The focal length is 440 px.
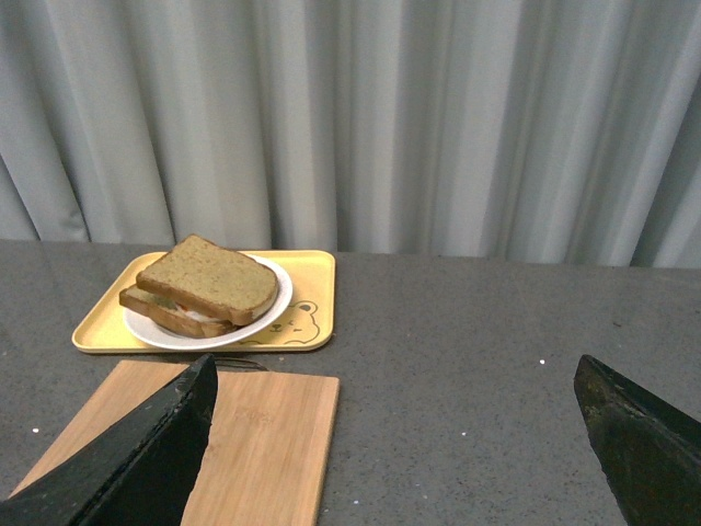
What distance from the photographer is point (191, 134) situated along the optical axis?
63.3 cm

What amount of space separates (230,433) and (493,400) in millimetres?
260

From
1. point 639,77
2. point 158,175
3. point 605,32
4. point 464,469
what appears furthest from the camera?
point 158,175

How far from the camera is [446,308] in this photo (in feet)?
1.921

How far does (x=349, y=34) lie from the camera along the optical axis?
0.592 meters

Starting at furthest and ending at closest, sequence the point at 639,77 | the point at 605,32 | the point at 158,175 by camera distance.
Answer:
the point at 158,175
the point at 639,77
the point at 605,32

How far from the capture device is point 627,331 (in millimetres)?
543

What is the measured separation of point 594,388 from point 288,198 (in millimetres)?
637

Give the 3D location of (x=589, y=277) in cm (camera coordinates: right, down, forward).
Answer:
(36.2, 1.4, 65.7)

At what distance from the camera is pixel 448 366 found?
0.488 meters

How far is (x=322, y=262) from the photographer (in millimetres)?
694

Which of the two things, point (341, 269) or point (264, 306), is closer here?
point (264, 306)

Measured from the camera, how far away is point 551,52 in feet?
1.903

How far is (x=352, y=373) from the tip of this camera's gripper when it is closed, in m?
0.394

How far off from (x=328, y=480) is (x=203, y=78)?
515 millimetres

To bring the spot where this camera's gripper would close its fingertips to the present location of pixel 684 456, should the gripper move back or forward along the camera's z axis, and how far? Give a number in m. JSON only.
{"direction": "back", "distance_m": 0.030}

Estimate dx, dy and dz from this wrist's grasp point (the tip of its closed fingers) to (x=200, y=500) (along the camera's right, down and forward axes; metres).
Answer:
(-0.128, 0.163, 0.246)

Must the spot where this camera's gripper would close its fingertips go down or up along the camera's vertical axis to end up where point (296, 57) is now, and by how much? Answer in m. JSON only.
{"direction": "up", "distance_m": 0.302}

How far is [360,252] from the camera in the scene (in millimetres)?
735

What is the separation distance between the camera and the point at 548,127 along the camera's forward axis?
62.8 centimetres

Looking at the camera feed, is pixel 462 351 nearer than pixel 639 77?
Yes

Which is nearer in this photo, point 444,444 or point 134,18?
point 444,444

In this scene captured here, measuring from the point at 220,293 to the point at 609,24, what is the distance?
57.2 centimetres

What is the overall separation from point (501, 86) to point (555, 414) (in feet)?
1.368

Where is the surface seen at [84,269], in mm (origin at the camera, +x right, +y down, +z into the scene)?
(-424, 1, 689)

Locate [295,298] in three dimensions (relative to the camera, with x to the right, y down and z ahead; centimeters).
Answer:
(-7.7, 4.2, 60.8)
